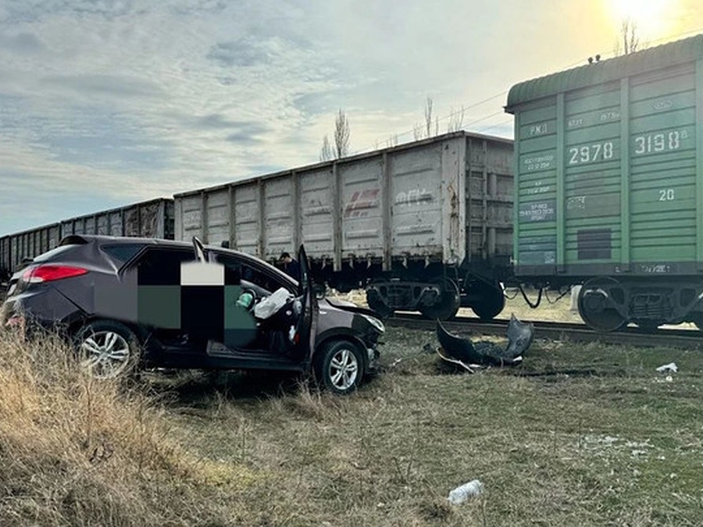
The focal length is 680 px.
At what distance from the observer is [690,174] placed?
8.54m

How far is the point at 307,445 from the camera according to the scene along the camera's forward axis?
4.63m

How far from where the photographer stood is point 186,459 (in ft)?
12.3

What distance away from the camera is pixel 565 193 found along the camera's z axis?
9.88 meters

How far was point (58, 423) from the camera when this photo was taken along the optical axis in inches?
139

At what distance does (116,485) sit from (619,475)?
8.85ft

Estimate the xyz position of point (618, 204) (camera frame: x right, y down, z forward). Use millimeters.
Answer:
(3597, -800, 9264)

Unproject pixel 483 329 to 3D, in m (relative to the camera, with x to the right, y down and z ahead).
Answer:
(2.14, 1.08, 11.17)

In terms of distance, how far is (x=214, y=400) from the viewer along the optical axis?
6.08m

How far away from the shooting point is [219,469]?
152 inches

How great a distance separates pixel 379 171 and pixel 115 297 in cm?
731

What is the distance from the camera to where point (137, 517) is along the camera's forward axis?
117 inches

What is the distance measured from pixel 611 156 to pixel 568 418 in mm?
5140

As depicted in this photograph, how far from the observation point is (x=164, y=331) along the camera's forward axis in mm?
5932

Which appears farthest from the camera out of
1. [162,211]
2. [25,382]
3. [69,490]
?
[162,211]

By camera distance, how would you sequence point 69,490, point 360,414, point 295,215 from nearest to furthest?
point 69,490 < point 360,414 < point 295,215

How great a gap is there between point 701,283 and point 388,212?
528 cm

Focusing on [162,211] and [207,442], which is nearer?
[207,442]

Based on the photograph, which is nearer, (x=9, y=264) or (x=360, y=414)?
(x=360, y=414)

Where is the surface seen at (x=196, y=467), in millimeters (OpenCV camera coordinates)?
(-835, 1098, 3681)

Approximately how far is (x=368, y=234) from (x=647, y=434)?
27.0 ft

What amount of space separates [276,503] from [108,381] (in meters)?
1.82
